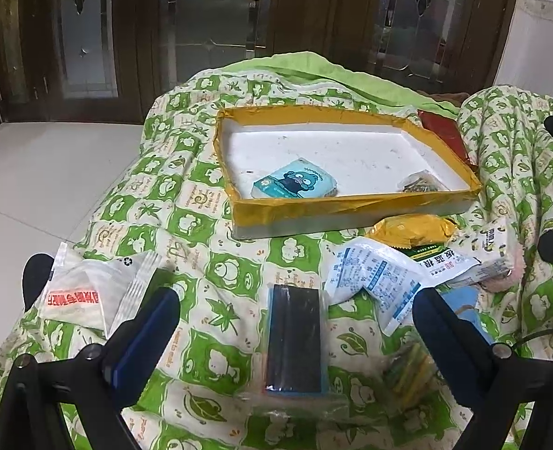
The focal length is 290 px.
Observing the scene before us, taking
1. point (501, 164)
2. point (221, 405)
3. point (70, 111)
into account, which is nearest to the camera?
point (221, 405)

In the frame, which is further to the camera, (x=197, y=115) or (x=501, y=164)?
(x=197, y=115)

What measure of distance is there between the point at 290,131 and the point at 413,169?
18.0 centimetres

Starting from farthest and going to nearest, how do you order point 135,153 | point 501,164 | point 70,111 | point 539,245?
point 70,111 → point 135,153 → point 501,164 → point 539,245

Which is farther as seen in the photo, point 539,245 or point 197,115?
point 197,115

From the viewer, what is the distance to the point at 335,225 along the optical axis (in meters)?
0.258

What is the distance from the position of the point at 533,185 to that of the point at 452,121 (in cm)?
22.6

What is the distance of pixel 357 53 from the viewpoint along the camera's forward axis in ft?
3.182

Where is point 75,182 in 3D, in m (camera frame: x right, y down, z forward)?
(-0.883, -0.167, 1.018)

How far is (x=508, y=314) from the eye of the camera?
0.200 m

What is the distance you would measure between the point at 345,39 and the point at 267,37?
31.7 cm

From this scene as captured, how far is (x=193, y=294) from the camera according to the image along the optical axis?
0.658 ft

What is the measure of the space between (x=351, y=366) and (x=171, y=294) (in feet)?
0.451

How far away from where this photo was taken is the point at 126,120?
1.350 meters

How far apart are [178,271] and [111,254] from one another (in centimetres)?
7.9

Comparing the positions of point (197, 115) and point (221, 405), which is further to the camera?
point (197, 115)

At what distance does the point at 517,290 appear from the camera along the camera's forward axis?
0.203 m

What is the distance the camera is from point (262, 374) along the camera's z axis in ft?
0.555

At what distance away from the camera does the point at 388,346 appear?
0.191m

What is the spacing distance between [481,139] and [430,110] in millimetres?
155

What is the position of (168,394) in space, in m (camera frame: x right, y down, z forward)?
(-0.066, 0.102, 0.141)

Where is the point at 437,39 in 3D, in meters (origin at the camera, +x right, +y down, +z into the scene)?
(0.646, -0.748, 0.846)

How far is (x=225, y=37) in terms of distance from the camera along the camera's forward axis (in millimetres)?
1005
